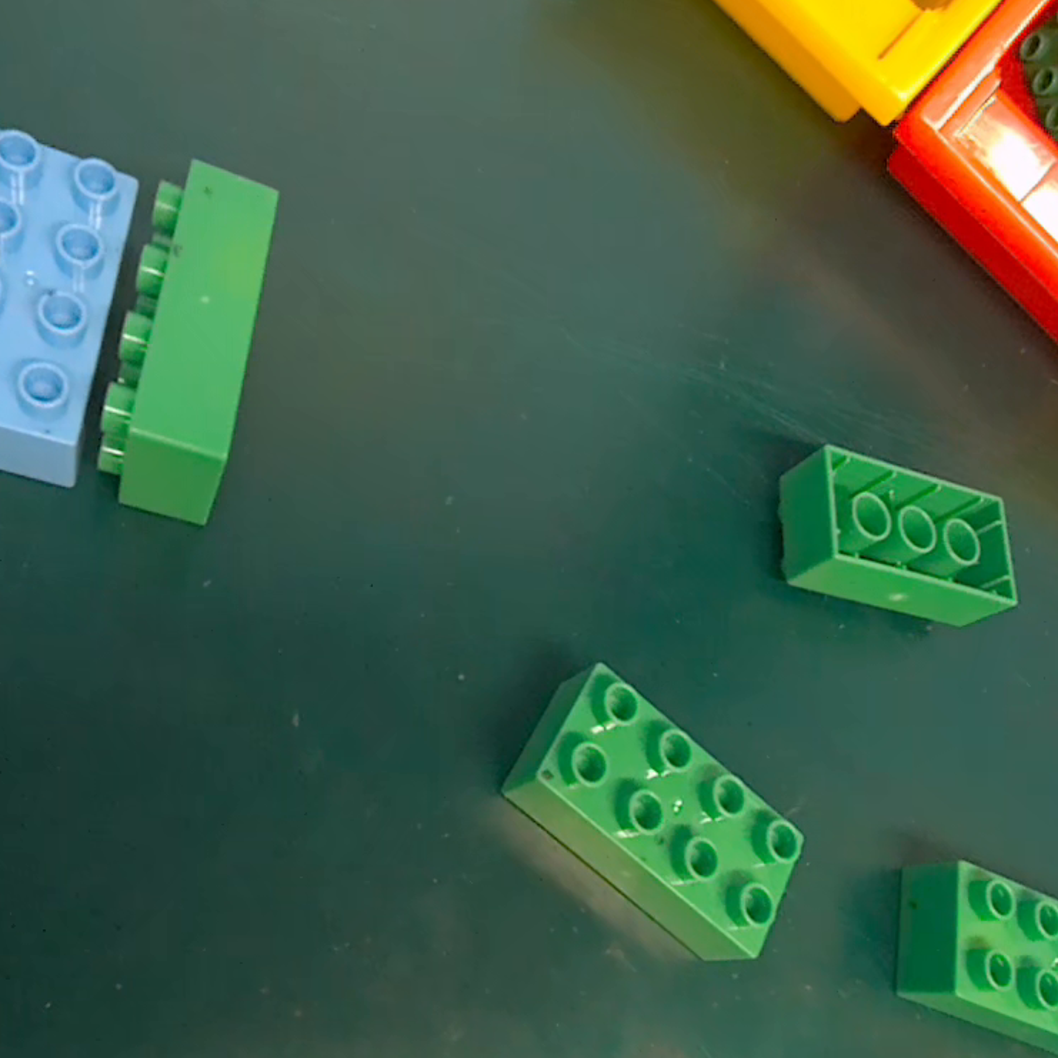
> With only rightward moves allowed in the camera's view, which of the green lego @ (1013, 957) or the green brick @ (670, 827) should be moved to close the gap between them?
The green brick
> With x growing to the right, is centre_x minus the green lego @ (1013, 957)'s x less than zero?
Yes
